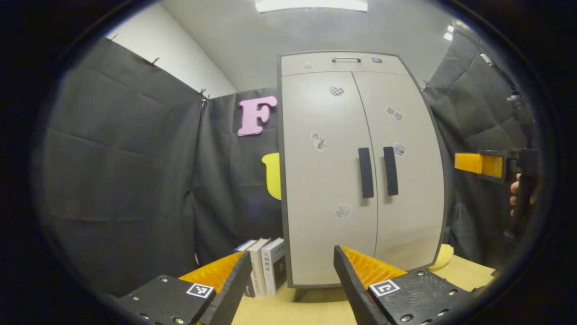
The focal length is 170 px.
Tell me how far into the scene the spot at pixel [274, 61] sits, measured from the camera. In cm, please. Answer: 246.1 cm
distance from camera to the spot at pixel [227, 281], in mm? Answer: 83 mm
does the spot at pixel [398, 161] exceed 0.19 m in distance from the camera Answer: yep
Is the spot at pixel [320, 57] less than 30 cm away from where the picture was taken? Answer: nope
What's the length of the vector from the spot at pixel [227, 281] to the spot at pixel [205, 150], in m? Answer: 1.266 m
